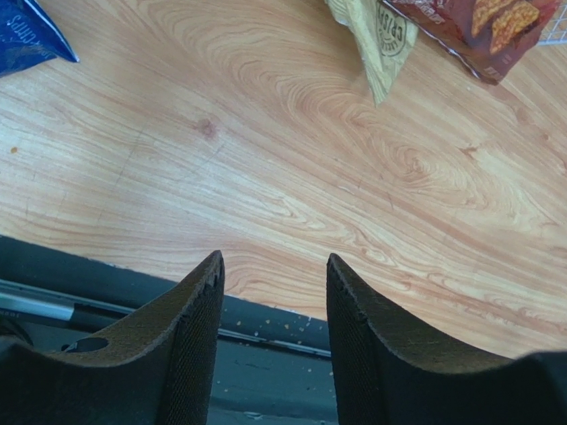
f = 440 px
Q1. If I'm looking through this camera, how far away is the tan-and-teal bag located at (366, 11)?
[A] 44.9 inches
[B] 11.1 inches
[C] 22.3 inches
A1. B

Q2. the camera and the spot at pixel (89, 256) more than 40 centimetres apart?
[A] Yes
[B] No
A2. B

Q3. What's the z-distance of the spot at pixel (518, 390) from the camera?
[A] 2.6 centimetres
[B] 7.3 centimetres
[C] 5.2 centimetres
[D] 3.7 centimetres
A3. D

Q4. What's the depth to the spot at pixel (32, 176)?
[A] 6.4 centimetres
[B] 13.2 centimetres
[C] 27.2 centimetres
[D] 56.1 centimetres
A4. C

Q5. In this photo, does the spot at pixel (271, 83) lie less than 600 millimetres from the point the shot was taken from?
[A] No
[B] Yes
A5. B

